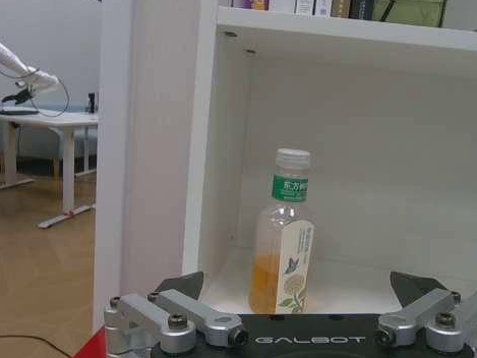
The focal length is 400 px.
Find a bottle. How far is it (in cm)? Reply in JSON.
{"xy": [286, 227], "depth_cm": 44.8}
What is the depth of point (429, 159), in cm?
64.5
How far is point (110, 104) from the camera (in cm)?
68.9
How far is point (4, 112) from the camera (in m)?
2.833
